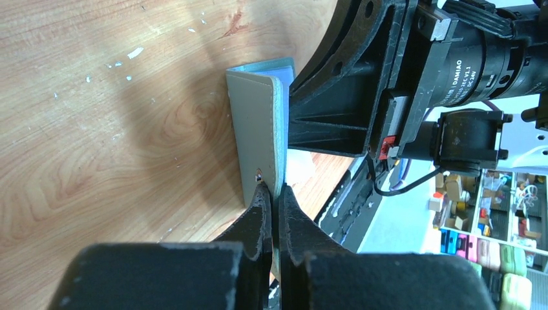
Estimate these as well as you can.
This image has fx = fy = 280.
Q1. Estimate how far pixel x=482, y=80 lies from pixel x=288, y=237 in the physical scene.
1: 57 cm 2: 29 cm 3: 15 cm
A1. 3

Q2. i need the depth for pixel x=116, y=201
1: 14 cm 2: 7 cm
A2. 1

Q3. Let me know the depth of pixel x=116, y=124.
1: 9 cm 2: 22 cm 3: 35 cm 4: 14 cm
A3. 4

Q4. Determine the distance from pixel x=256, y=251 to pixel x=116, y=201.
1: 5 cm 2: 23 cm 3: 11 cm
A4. 3

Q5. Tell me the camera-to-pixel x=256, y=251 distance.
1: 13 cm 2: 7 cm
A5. 2

